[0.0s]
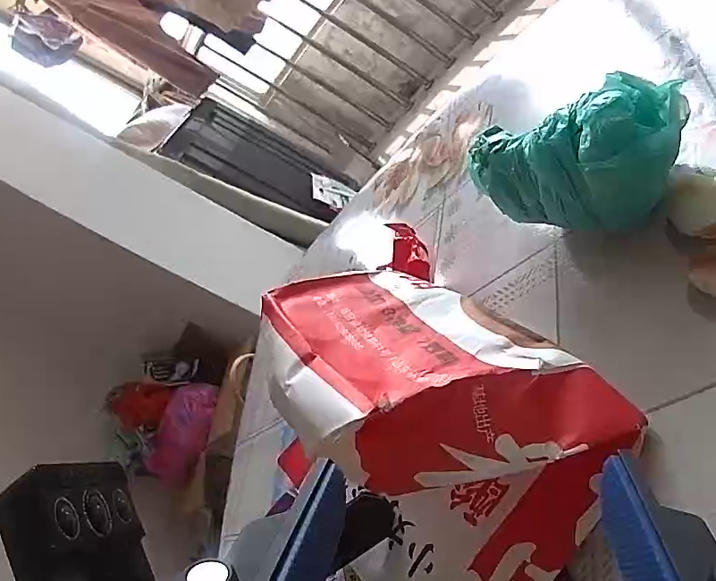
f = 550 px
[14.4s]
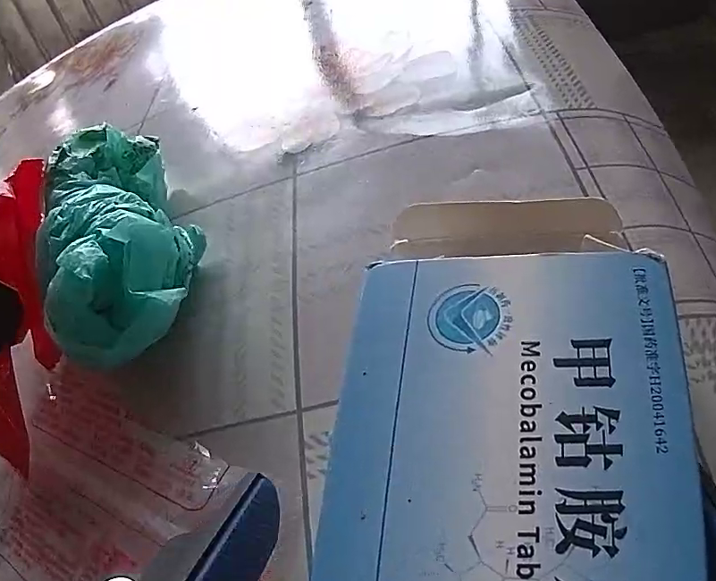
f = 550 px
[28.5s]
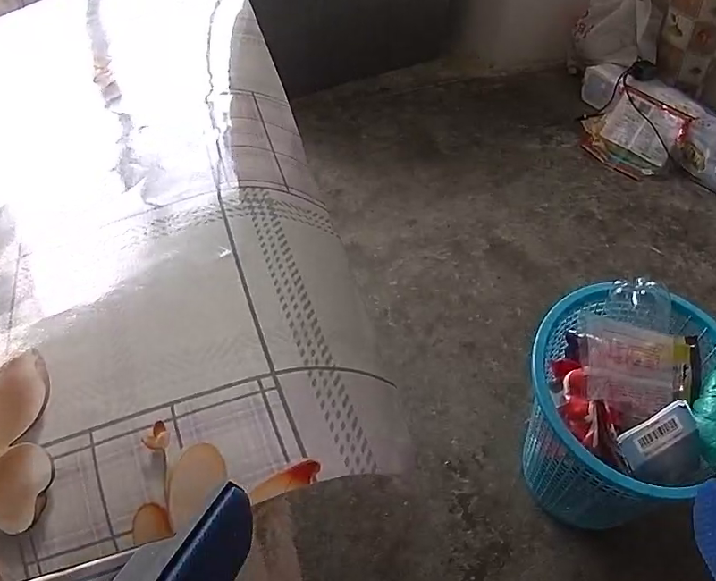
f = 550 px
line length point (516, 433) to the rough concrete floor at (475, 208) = 45.6 cm
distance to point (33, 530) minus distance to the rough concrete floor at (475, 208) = -85.2 cm
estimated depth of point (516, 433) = 69.2 cm
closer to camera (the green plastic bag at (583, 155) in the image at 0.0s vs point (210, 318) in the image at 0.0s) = the green plastic bag at (583, 155) in the image at 0.0s
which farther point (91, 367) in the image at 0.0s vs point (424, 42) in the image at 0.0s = point (424, 42) in the image at 0.0s
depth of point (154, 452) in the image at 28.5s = 15.9 cm
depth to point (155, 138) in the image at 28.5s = 27.8 cm
